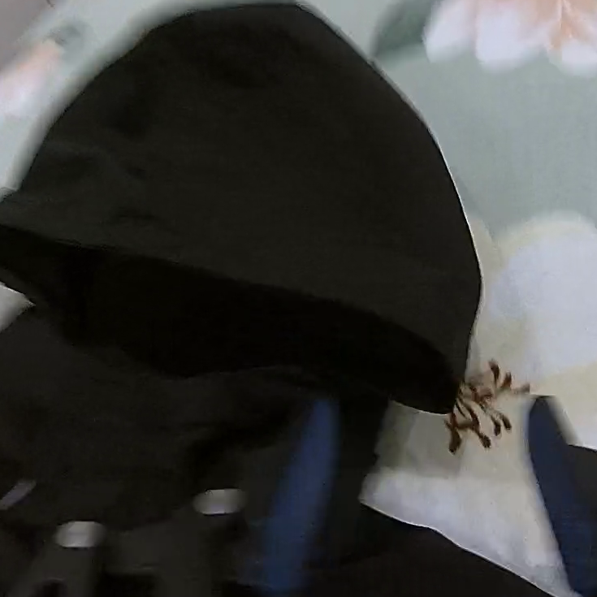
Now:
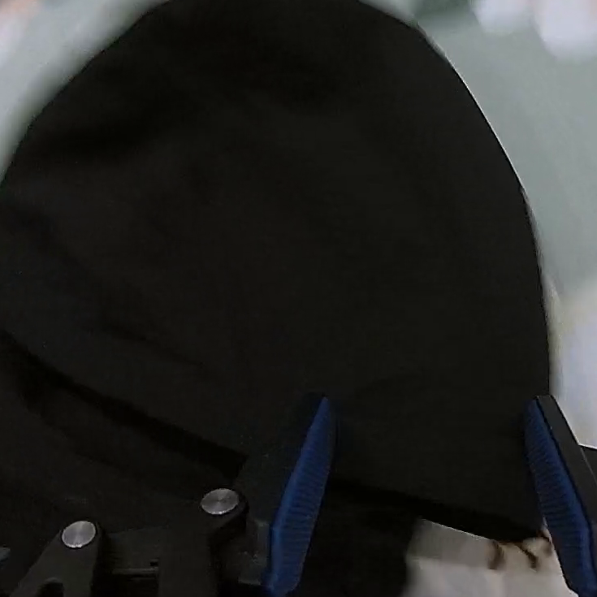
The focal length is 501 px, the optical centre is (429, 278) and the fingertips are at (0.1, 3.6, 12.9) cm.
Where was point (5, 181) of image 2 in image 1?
[23, 186]
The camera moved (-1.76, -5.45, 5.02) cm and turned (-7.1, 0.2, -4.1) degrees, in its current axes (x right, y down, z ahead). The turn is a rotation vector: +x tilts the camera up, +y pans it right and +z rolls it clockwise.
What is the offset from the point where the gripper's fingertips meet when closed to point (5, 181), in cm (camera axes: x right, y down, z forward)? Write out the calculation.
Match in image 1: (23, 186)
Lens distortion: too large to triangulate
Depth ≈ 15.9 cm
Right of the camera ≈ -18.9 cm
Down from the camera ≈ -4.3 cm
Offset = (right, down, depth) − fingertips = (-18.9, -4.3, 15.9) − (0.1, 3.6, 12.9) = (-19.0, -7.9, 3.0) cm
Is that point where the fingertips would close? no
